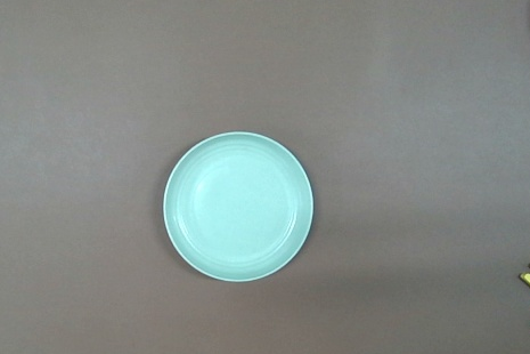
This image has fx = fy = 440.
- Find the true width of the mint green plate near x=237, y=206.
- roughly 19.9 cm
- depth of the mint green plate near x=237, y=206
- 61.0 cm from the camera.
